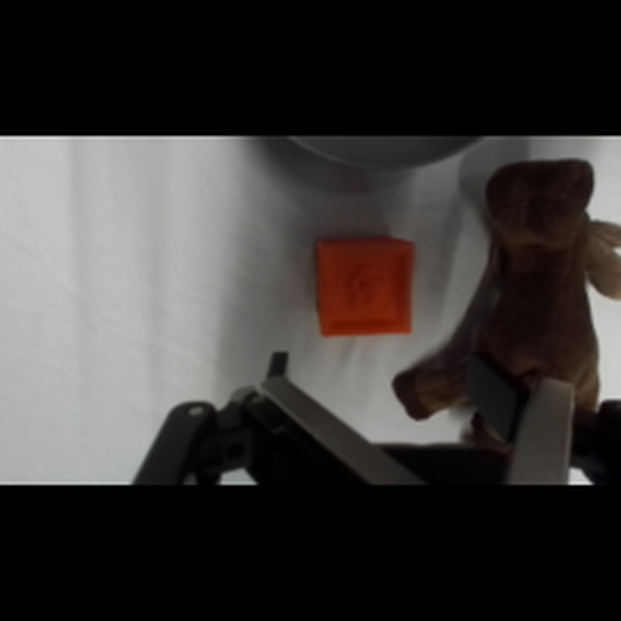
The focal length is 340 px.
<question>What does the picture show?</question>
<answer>A gripper is positioned over a white surface holding an orange block, a brown plush animal and part of a round grey object.</answer>
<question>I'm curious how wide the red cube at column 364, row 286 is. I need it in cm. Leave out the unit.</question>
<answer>5.5</answer>
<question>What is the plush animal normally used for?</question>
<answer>It is normally used as a soft toy for playing with or cuddling.</answer>
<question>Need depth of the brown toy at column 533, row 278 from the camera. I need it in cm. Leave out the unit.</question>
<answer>20.5</answer>
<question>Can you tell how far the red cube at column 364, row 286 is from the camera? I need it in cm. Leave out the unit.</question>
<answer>19.5</answer>
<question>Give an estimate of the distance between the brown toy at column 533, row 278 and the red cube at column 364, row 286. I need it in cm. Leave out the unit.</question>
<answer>10.5</answer>
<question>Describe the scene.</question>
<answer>An orange block with a raised design sits on a white, cloth-like surface, with a brown plush animal to its right. Part of a round grey object is visible at the top edge. The dark and grey fingers of a gripper reach in from the bottom.</answer>
